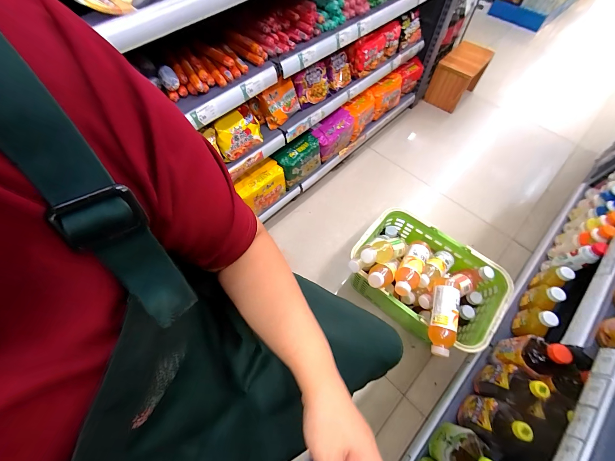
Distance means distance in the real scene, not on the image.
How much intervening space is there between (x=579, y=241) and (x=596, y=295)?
0.29 metres

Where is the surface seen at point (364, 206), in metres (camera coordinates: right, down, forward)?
(0.276, -0.119, 1.265)

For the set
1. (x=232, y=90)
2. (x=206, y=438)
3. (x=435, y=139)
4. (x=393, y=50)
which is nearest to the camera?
(x=206, y=438)

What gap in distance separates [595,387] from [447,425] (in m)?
0.33

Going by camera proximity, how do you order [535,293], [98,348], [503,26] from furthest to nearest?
[503,26] > [535,293] > [98,348]

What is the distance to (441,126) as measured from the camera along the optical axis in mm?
1527

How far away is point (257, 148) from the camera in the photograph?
848 mm

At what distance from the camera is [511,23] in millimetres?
1902

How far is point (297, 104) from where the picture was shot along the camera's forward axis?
91.7cm

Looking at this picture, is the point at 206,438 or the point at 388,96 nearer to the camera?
the point at 206,438

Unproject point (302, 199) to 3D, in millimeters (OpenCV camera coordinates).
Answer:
(-24, -143, 1205)

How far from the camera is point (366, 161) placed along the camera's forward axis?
4.394 ft

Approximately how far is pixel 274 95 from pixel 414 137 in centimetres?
105.0

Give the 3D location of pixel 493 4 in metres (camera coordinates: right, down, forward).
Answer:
(1.327, -1.611, 1.857)

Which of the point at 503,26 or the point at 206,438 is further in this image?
the point at 503,26

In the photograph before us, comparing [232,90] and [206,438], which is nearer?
[206,438]

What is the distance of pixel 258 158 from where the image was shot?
87.2cm

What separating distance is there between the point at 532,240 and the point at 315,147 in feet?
3.19

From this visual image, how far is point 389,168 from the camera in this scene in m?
1.33

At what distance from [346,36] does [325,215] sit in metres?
0.66

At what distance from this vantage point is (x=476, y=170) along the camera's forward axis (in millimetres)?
1519

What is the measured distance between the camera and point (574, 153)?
130.0 cm

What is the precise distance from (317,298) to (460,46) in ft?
5.44
